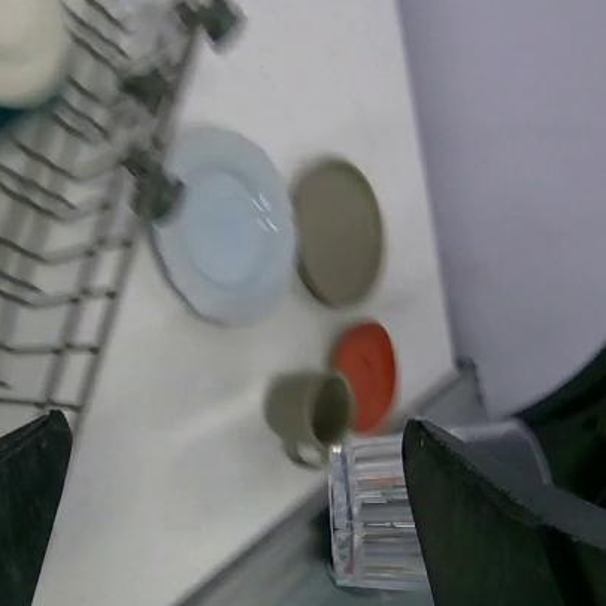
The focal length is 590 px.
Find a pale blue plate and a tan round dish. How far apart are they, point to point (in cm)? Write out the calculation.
Pale blue plate: at (223, 244), depth ≈ 45.6 cm
Tan round dish: at (336, 232), depth ≈ 57.0 cm
Difference across the image ≈ 10.9 cm
Depth difference = 57.0 - 45.6 = 11.4 cm
Distance = √(difference across the image² + depth difference²) = √(10.9² + 11.4²) = 15.8 cm
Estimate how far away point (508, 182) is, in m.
0.706
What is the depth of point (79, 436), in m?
0.375
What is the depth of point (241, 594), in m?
0.480
